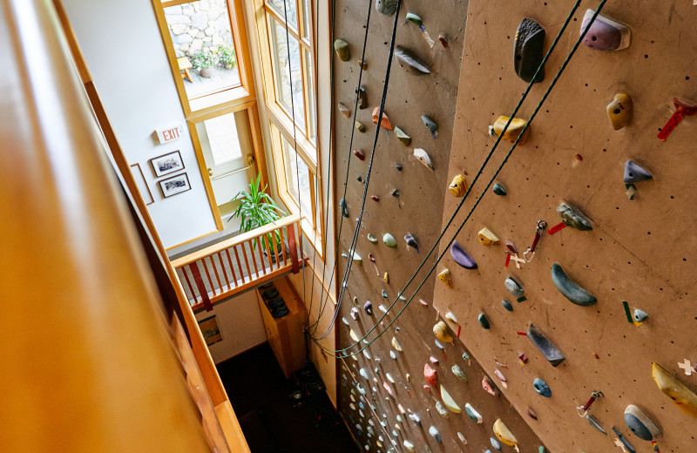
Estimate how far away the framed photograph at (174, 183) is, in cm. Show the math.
Edges: (161, 190), (189, 180)
Physical size ≈ 33.0 cm
Size in pixels = √((189 - 161)² + (190 - 180)²) = 30 px
Focal length ≈ 510 px
Depth = focal length · physical size / size in pixels = 510 · 33.0 / 30 = 561.0 cm
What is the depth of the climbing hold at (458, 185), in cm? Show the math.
Edges: (458, 174), (458, 197)
Physical size ≈ 9.8 cm
Size in pixels = 197 - 174 = 23 px
Depth = focal length · physical size / size in pixels = 510 · 9.8 / 23 = 217.3 cm
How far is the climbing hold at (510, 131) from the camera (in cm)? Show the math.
Edges: (493, 124), (528, 133)
Physical size ≈ 12.4 cm
Size in pixels = √((528 - 493)² + (133 - 124)²) = 36 px
Depth = focal length · physical size / size in pixels = 510 · 12.4 / 36 = 175.7 cm
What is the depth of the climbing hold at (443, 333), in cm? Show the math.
Edges: (437, 322), (453, 342)
Physical size ≈ 14.3 cm
Size in pixels = √((453 - 437)² + (342 - 322)²) = 26 px
Depth = focal length · physical size / size in pixels = 510 · 14.3 / 26 = 280.5 cm
